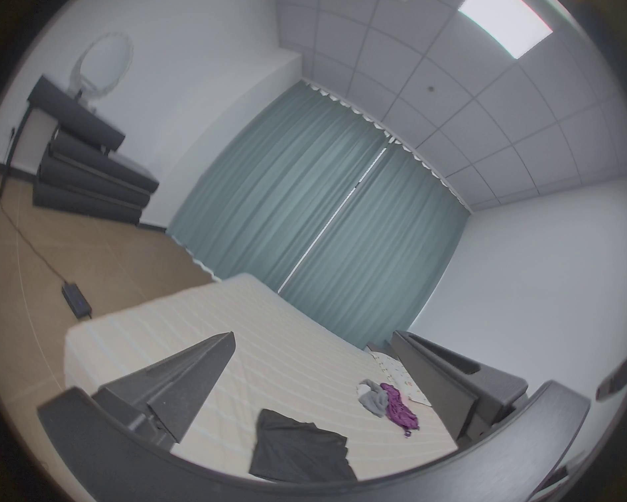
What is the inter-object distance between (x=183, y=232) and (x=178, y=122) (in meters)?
1.254

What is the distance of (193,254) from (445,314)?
306.2cm

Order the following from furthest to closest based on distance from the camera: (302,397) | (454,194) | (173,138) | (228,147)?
1. (454,194)
2. (228,147)
3. (173,138)
4. (302,397)

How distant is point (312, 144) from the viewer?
193.8 cm

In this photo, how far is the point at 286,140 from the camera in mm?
1915

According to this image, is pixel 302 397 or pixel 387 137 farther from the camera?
pixel 387 137

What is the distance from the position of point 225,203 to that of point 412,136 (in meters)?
2.521

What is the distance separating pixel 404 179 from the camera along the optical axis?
2.014m

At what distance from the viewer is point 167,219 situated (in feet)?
5.629

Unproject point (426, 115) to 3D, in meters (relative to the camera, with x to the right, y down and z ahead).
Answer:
(1.274, -1.538, 1.412)

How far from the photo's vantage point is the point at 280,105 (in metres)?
1.910

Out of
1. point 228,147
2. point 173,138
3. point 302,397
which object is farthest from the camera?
point 228,147

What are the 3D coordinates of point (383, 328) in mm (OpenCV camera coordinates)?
(885, 987, 1985)

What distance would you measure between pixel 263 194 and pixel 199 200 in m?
0.818

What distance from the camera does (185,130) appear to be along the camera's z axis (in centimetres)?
128.7

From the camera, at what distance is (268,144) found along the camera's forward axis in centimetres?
189.9

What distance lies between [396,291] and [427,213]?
3.706 feet

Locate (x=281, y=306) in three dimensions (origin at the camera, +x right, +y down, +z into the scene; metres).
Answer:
(-0.268, 0.469, 1.399)

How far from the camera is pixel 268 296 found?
1.411 metres

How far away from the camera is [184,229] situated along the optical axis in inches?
71.66

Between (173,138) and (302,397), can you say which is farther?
(173,138)

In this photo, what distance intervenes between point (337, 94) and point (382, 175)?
1378 mm

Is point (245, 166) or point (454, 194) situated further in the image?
point (454, 194)
